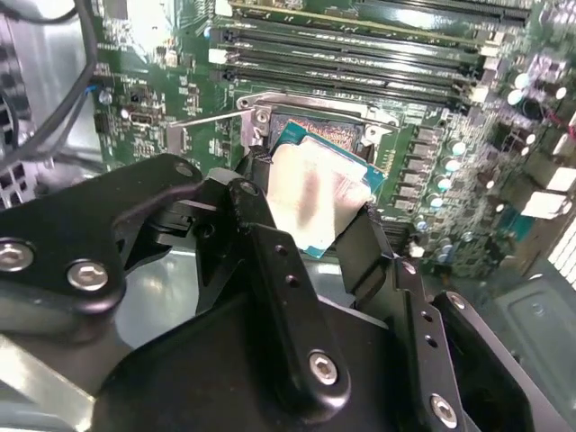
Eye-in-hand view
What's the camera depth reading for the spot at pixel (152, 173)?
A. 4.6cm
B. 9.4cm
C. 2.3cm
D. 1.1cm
B

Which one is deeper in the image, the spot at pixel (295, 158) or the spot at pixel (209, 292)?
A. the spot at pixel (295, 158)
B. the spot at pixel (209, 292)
A

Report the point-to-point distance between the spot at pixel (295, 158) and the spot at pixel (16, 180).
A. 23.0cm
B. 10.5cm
A

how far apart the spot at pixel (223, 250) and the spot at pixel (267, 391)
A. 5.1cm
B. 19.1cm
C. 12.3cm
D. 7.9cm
A

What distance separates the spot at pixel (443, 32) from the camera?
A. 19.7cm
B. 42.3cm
A

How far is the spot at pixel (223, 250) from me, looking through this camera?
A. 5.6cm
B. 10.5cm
B

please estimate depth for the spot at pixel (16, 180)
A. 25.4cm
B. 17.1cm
A

